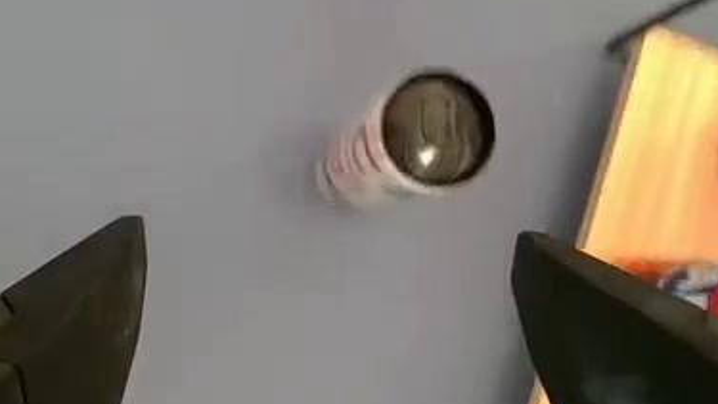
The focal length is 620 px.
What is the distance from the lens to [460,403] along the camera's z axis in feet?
1.44

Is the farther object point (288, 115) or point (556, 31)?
point (556, 31)

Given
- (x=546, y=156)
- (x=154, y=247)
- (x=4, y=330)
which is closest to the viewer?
(x=4, y=330)

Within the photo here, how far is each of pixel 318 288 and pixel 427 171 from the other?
0.17 m

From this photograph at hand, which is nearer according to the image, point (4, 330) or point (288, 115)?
point (4, 330)

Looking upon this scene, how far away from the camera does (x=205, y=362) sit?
0.40m

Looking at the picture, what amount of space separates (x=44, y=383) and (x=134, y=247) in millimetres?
30

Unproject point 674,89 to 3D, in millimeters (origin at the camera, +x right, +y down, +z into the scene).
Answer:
(215, -79, 450)

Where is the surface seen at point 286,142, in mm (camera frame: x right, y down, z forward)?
(-51, -41, 421)

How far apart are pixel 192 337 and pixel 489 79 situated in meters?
0.28

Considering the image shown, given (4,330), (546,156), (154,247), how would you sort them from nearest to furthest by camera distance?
(4,330), (154,247), (546,156)

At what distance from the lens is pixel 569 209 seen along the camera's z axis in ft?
1.56

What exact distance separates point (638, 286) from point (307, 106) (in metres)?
0.35

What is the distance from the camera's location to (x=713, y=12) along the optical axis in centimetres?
51.7

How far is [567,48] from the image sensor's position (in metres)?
0.48

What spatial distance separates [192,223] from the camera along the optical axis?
39.9cm

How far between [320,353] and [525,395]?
14.7 cm

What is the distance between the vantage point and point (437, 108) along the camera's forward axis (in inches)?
11.11

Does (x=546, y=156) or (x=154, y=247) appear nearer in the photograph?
(x=154, y=247)

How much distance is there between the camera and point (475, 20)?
46.6cm

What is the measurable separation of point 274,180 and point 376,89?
0.324 feet

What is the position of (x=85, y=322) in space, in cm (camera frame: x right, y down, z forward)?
(-3.4, 1.5, 7.5)

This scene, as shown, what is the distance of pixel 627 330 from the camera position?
0.08 meters
